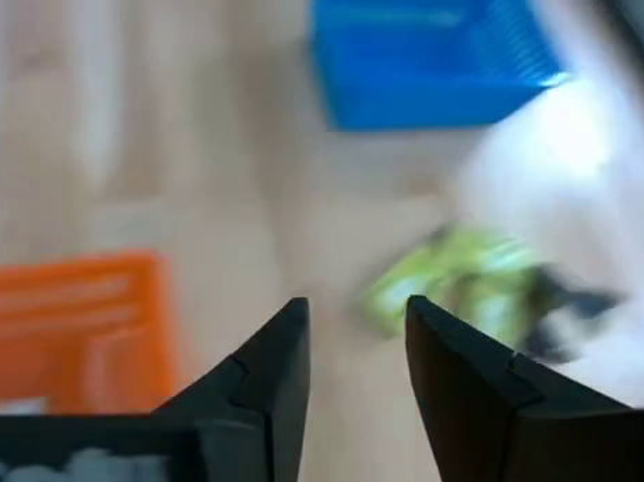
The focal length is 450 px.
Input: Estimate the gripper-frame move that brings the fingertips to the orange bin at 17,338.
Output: 14.7 centimetres to the left; 5.0 centimetres down; 7.3 centimetres forward
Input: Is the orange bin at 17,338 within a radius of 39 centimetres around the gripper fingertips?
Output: yes
